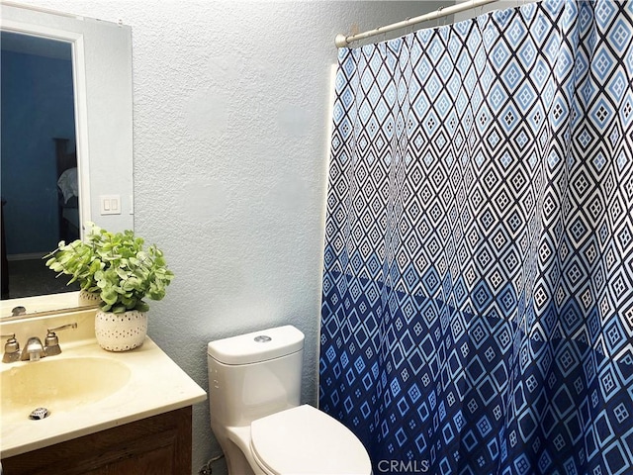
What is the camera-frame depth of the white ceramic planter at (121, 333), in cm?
141.8
